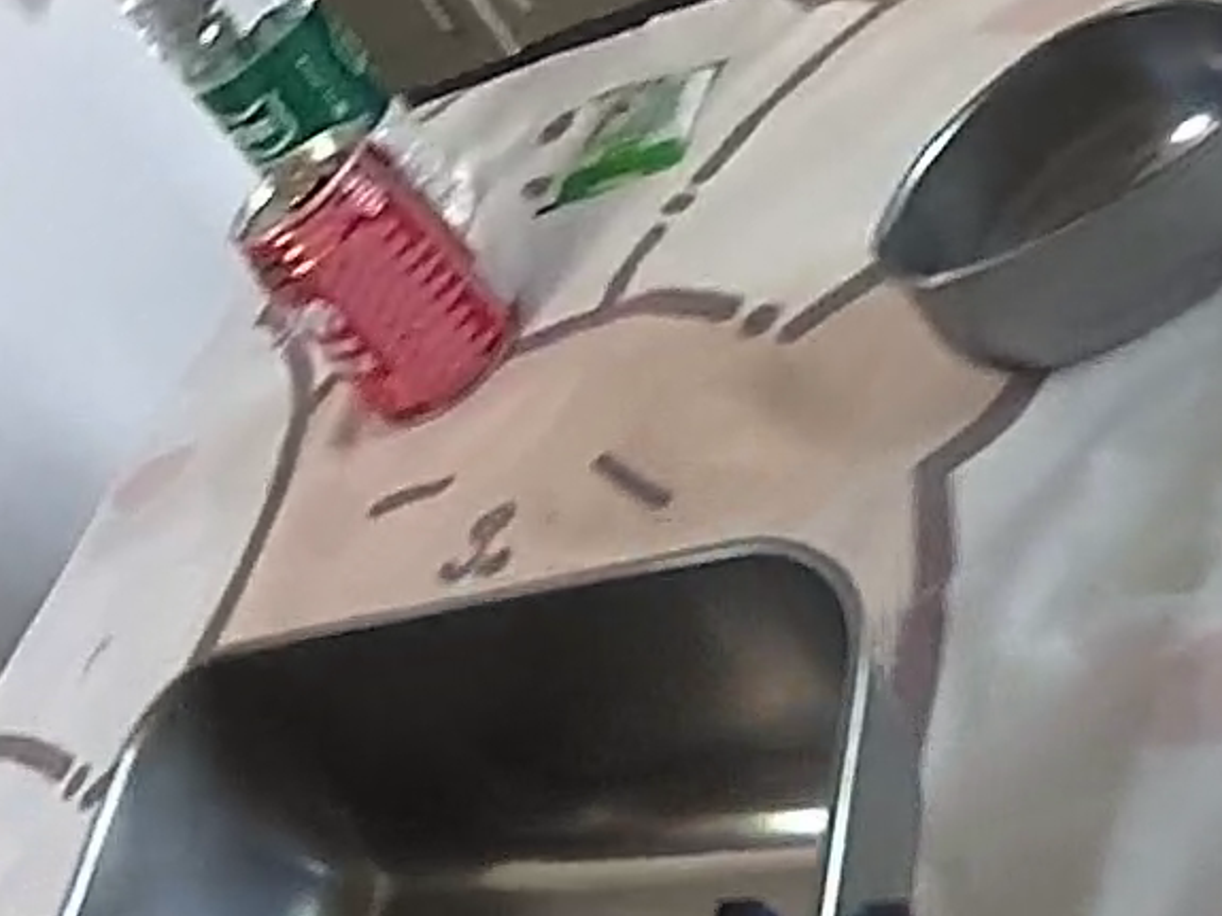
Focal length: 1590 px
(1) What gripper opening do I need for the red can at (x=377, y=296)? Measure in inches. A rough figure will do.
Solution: 2
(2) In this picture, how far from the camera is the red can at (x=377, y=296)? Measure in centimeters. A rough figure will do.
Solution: 52
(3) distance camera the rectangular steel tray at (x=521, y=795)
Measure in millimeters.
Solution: 224
